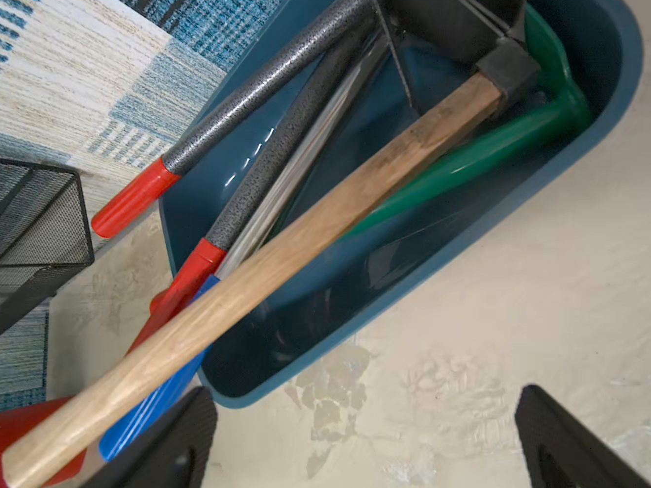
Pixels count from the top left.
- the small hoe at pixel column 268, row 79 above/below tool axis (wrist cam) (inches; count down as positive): -2.5
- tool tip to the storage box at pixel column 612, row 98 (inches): 6.4
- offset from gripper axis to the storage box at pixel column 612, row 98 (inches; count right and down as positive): [4.4, -2.6]
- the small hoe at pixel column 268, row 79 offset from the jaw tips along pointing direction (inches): 9.2
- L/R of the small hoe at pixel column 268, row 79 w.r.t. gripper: left
